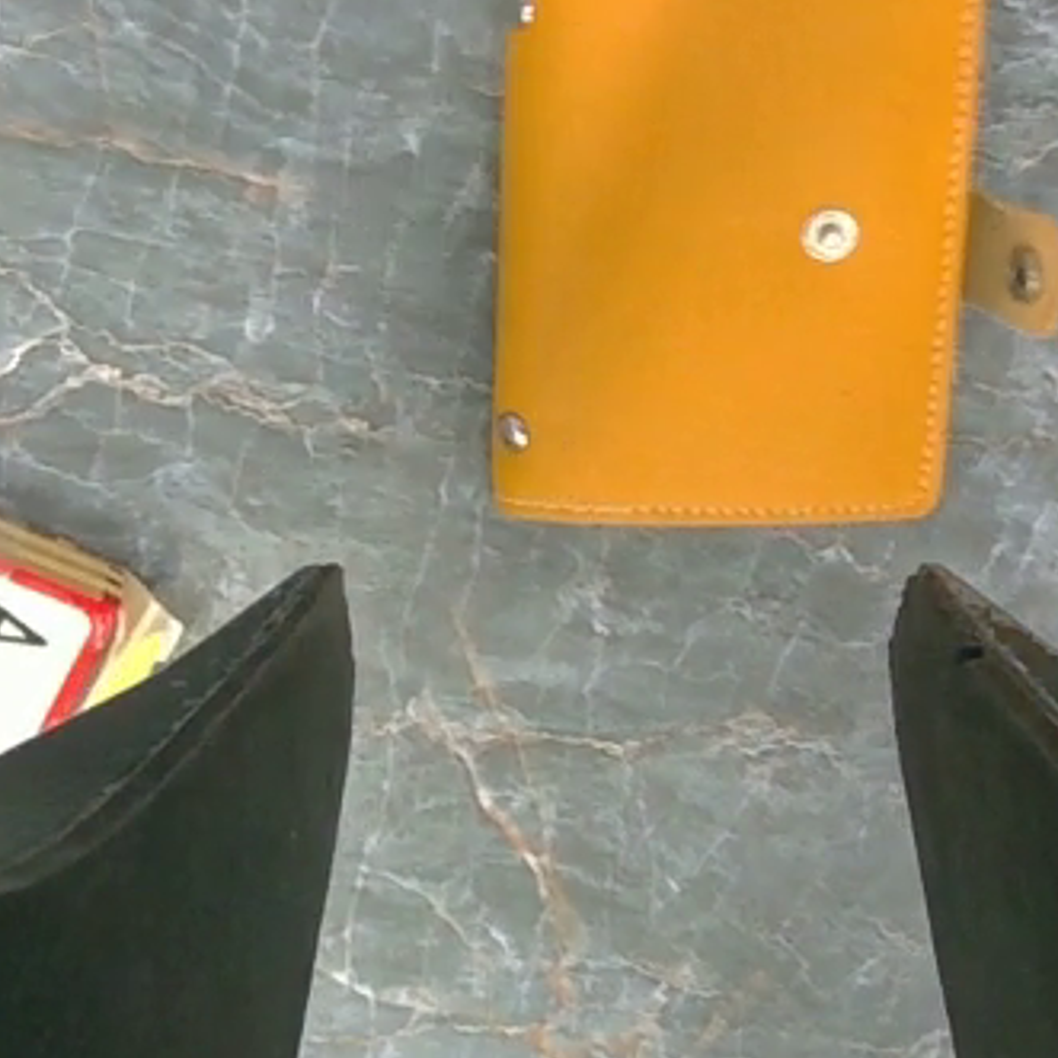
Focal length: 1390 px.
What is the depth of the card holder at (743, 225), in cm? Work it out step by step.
Actual span: about 9.5 cm
Edge pixels: (501, 213), (1054, 225)
Span in the image = sqrt((1054 - 501)^2 + (225 - 213)^2) = 553 px
Distance = focal length * actual span / span in the image = 1390 * 9.5 / 553 = 23.9 cm
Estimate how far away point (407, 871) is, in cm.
27.2
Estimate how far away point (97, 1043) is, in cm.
7.7
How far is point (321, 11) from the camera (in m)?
0.231
